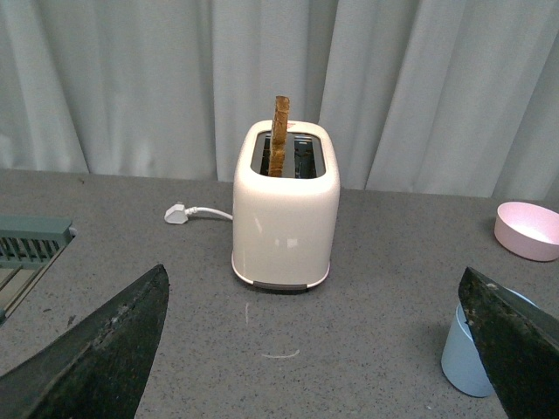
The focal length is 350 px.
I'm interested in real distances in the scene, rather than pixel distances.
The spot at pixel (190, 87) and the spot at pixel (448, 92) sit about 18.0in from each other.
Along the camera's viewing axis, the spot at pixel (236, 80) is 24.1in out.
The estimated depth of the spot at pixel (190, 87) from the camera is 24.7in.
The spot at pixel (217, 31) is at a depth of 22.4in.
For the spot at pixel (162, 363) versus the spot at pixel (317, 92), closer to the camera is the spot at pixel (162, 363).
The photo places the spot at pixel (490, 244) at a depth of 23.2in.
